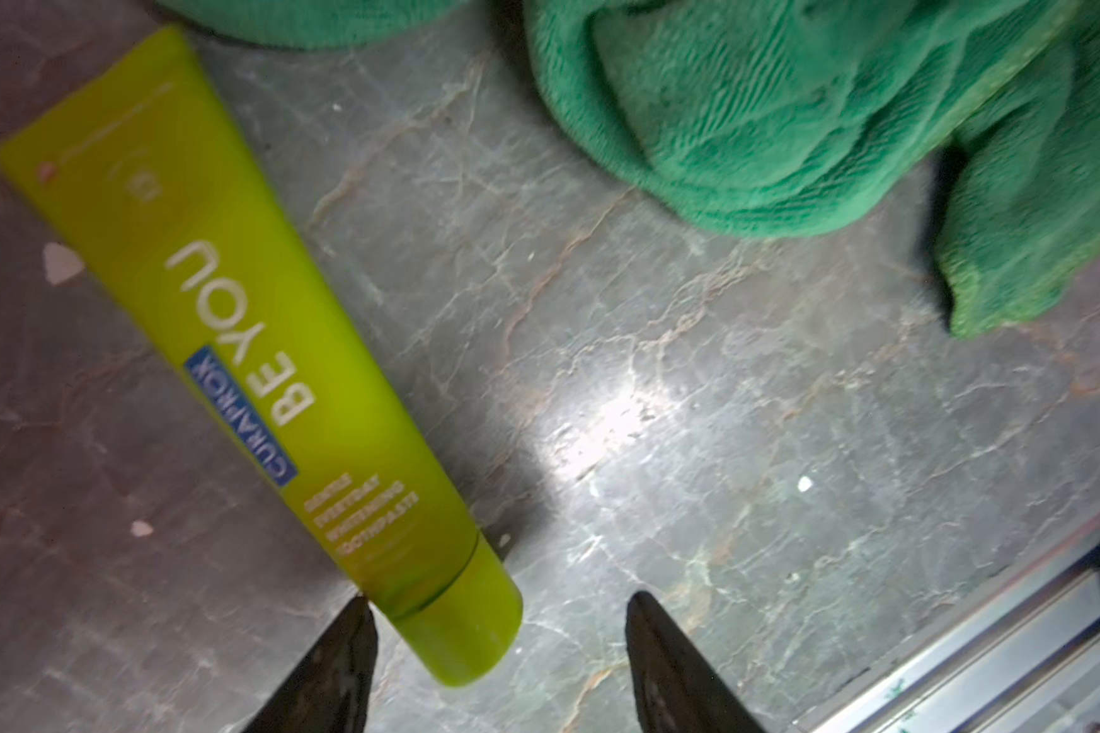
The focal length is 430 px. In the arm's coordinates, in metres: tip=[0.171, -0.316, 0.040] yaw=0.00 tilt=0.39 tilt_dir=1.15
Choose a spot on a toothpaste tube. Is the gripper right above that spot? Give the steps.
Toothpaste tube: at (240, 339)
Spot straight below the gripper: (495, 590)
Error right in the picture: about -0.054 m
Error up in the picture: about 0.058 m
Picture right, in the arm's axes = (cos(yaw), sin(yaw)) = (cos(0.00), sin(0.00)) = (1.000, 0.000)
Picture up, in the arm's axes = (-sin(yaw), cos(yaw)) = (0.000, 1.000)
Move = error right * picture right + error up * picture up = -0.054 * (1.000, 0.000) + 0.058 * (0.000, 1.000) = (-0.054, 0.058) m
Goal = tip + move = (0.171, -0.316) + (-0.054, 0.058) = (0.117, -0.258) m
Distance to move = sqrt((-0.054)^2 + 0.058^2) = 0.079 m
Lined up (within 0.02 m)? 0.079 >= 0.02, so no
